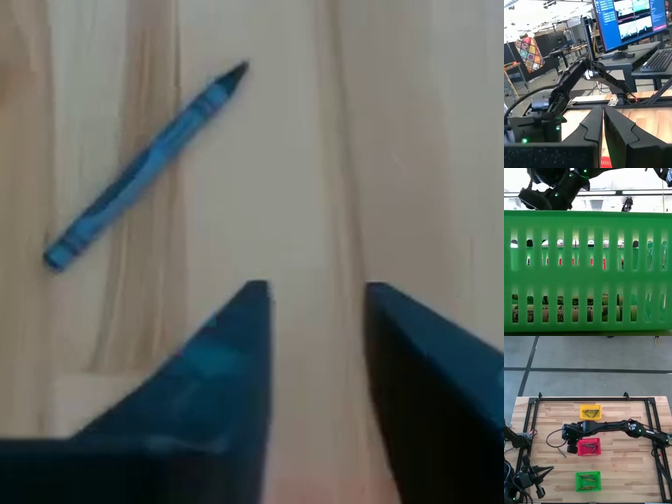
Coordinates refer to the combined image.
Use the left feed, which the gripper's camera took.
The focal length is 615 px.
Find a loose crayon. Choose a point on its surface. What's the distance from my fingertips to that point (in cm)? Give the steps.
Where the fingertips would meet: at (332, 318), depth ≈ 10.9 cm
Loose crayon: at (145, 168), depth ≈ 19.2 cm
Ahead = object depth − fingertip depth = 19.2 − 10.9 = 8.3 cm
Right of the fingertips ≈ -5.0 cm
Down from the fingertips ≈ -3.3 cm
Distance = √(ahead² + right² + down²) = √(8.3² + (-5.0)² + (-3.3)²) = 10.2 cm
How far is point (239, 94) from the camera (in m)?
0.195
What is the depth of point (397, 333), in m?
0.086
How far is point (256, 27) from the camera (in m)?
0.199
